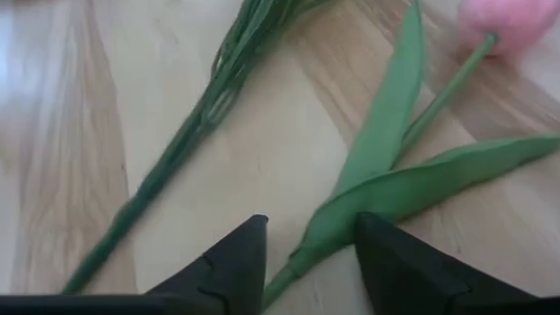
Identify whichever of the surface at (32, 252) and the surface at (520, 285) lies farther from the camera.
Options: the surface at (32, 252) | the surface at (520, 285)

the surface at (32, 252)

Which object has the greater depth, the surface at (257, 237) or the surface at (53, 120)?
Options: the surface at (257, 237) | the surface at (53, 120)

the surface at (53, 120)

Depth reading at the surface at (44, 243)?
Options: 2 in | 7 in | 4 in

4 in

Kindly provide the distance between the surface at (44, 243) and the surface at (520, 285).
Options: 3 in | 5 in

5 in

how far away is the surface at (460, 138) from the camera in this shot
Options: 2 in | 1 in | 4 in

4 in

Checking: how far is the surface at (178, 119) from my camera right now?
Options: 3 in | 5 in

5 in

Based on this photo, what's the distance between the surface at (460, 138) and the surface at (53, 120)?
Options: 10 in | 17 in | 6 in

6 in

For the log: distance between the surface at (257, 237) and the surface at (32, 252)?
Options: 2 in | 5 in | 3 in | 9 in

3 in

